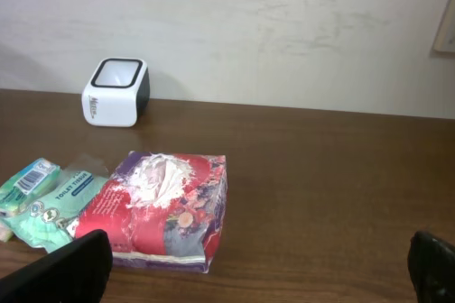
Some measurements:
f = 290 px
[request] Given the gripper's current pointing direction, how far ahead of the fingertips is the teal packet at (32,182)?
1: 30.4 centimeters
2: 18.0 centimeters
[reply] 2
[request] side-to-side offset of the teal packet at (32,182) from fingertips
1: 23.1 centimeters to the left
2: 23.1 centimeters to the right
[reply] 1
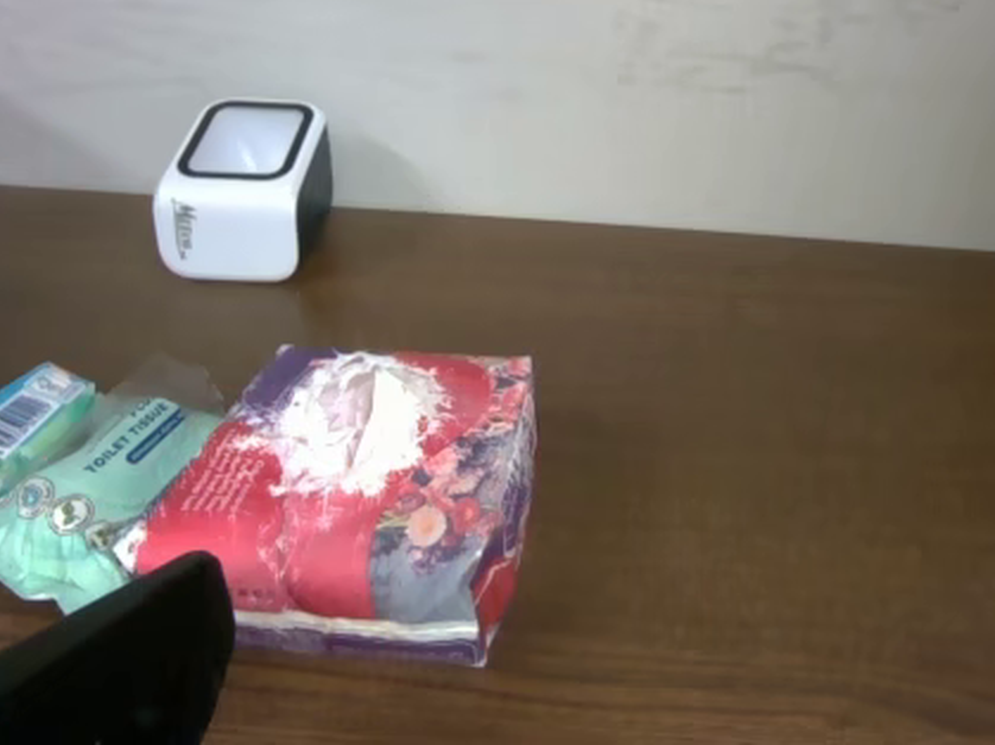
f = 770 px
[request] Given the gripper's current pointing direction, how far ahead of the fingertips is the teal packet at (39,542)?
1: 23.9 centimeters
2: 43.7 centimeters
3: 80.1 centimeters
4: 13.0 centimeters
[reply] 4
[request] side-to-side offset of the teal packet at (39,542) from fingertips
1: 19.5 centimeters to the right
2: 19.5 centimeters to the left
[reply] 2
